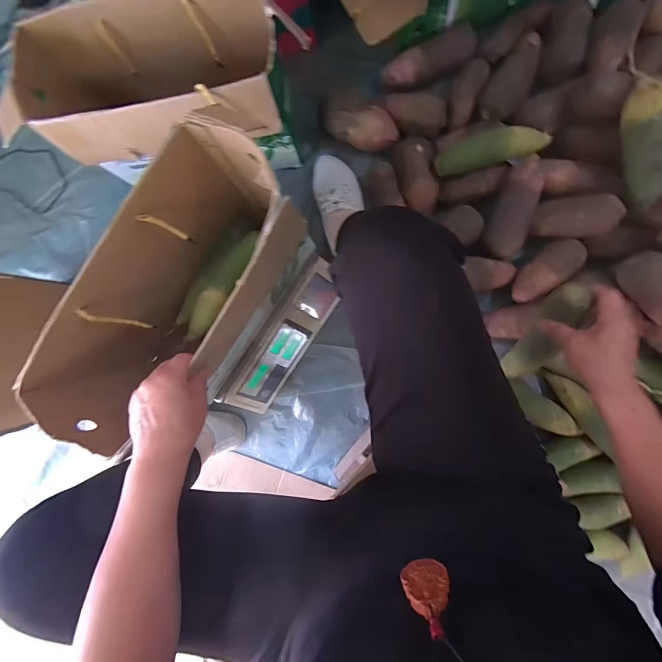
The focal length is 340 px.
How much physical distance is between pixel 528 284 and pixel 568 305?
0.742ft

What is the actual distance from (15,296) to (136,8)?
0.488 metres

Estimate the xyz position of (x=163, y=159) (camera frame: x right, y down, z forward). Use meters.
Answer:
(-0.184, -0.188, 0.372)

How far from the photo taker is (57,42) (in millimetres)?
521

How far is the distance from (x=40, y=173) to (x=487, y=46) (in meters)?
0.987

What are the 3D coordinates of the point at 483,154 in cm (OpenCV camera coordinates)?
(26.7, -30.7, 59.0)

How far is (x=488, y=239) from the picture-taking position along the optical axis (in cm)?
62.4

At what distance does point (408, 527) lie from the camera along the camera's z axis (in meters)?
0.346

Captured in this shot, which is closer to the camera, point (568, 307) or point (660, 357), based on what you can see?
point (568, 307)

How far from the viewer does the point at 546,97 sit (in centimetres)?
60.3

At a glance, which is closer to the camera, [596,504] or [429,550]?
[429,550]

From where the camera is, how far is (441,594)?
23.7 cm

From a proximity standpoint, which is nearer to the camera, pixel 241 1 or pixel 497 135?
pixel 241 1

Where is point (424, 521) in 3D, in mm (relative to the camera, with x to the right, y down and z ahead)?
(93, 189, 337)

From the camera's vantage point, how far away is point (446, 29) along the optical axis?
0.628 meters

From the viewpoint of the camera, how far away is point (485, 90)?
0.619 metres

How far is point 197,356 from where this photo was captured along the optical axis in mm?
363

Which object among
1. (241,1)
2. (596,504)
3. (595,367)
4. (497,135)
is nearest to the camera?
(595,367)

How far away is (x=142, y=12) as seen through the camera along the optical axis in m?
0.492

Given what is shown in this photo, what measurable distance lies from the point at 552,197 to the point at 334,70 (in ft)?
1.710

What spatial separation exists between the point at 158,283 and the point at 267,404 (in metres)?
0.340

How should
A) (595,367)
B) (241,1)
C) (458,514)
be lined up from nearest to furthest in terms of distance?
(458,514), (595,367), (241,1)

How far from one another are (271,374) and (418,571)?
47.8 cm
